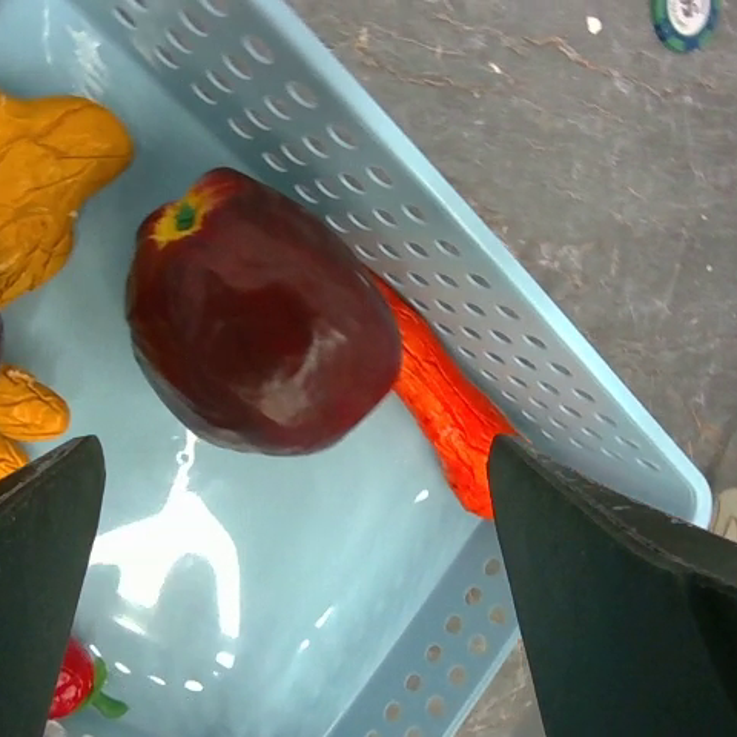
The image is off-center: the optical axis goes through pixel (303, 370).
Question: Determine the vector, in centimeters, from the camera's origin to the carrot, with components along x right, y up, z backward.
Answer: (5.9, -1.7, -25.5)

